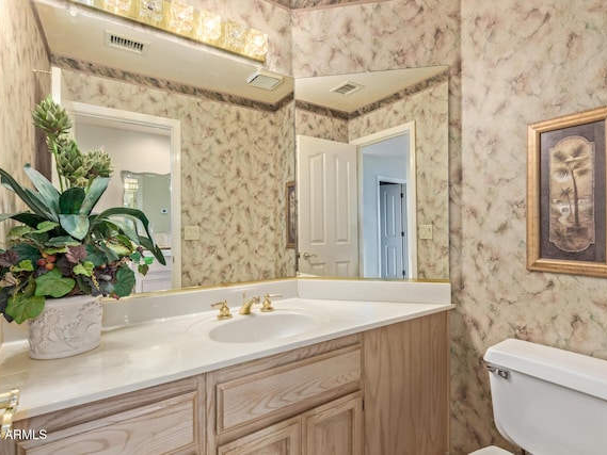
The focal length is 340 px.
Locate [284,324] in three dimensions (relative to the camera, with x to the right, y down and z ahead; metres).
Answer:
(-0.08, 0.42, 1.48)

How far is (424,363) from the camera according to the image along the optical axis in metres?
1.43

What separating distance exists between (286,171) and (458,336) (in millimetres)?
1160

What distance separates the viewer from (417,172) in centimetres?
163

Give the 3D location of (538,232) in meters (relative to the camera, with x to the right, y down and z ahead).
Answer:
(0.92, 0.02, 1.30)

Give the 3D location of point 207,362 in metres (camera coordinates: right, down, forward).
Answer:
(-0.26, 0.37, 0.93)

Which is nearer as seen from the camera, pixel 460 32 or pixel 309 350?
pixel 309 350

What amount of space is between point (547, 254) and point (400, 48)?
1170 millimetres

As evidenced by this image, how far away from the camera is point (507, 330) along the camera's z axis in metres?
1.40

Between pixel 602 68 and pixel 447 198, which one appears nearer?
pixel 602 68

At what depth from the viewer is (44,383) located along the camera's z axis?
2.69 ft

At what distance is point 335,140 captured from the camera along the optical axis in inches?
68.9

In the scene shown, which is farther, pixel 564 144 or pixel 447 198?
pixel 447 198

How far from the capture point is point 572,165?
121cm

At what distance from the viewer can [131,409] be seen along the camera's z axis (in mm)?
839

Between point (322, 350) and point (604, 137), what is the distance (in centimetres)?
120

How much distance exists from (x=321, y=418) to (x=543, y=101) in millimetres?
1431

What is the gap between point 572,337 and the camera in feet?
4.01

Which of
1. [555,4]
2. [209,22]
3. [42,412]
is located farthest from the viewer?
[209,22]

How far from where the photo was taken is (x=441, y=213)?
1603 mm

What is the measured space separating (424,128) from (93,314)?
5.04 feet

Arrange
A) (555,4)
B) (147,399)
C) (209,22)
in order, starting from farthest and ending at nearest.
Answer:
1. (209,22)
2. (555,4)
3. (147,399)

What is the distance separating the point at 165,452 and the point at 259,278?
0.88 meters
